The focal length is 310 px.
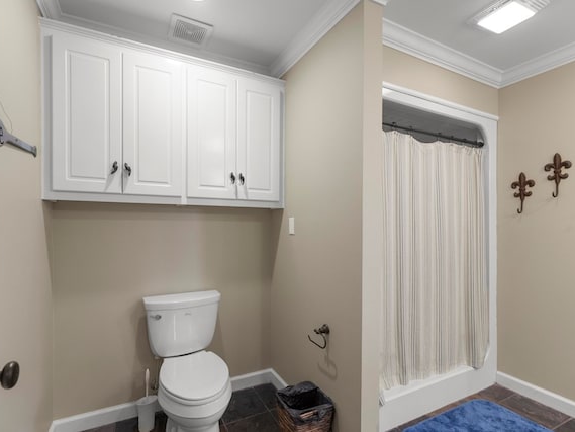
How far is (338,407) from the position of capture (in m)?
1.71

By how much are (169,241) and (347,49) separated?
1637mm

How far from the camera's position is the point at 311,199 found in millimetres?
1952

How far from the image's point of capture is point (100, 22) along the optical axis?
73.5 inches

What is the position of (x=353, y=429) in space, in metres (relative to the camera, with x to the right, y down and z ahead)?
(0.34, 1.11, 1.60)

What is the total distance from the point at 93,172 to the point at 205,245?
0.87m

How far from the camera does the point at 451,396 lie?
222cm

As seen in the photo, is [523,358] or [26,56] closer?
[26,56]

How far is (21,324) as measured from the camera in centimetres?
129

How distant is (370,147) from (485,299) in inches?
69.5

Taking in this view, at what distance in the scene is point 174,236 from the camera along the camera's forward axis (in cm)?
214

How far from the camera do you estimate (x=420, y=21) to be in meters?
1.86

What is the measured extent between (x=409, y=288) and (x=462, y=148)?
3.78ft

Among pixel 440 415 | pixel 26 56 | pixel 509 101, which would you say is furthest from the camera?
pixel 509 101

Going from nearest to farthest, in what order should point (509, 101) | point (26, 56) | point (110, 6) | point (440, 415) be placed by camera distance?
point (26, 56) < point (110, 6) < point (440, 415) < point (509, 101)

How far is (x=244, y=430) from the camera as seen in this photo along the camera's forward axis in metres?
1.89

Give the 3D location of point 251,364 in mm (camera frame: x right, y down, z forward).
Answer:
(-289, 1171, 2416)

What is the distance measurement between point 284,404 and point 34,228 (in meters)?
1.59

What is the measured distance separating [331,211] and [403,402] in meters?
1.33

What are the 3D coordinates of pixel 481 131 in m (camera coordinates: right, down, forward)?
(1.54, -0.68, 2.49)

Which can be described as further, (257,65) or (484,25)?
(257,65)

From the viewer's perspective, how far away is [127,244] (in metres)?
2.00

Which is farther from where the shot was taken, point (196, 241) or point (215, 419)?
point (196, 241)
